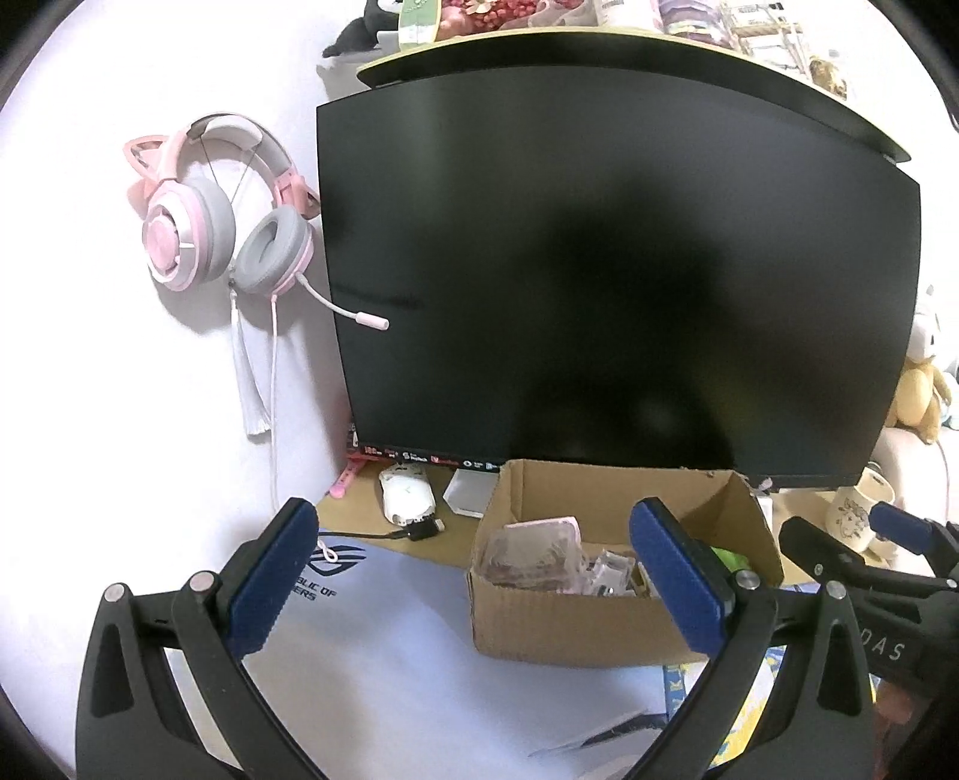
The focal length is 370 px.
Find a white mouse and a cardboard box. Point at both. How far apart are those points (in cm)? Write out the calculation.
White mouse: pixel (407, 494), depth ≈ 42.6 cm
Cardboard box: pixel (534, 626), depth ≈ 21.5 cm
Difference in the image plane ≈ 12.7 cm
Depth difference = 42.6 - 21.5 = 21.1 cm
Total distance = sqrt(difference in the image plane^2 + depth difference^2) = sqrt(12.7^2 + 21.1^2) = 24.6 cm
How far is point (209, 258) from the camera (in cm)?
22.2
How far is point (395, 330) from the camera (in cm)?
32.2
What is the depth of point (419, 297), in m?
0.303
